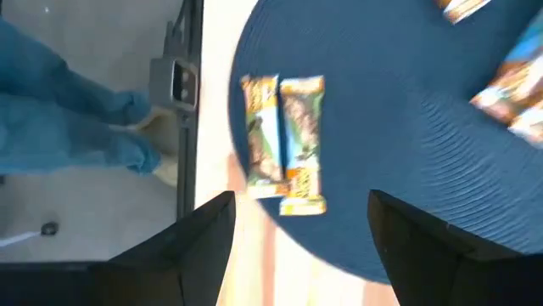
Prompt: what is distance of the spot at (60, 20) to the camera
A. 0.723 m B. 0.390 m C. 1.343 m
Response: C. 1.343 m

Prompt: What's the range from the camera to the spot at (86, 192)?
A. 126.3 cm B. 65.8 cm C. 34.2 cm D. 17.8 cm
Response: A. 126.3 cm

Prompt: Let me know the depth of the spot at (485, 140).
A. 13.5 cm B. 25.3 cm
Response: B. 25.3 cm

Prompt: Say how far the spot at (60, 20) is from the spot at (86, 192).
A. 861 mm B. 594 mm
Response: A. 861 mm

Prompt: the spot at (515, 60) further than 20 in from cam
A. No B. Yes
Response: A. No

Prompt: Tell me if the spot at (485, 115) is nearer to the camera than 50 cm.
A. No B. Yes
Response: B. Yes

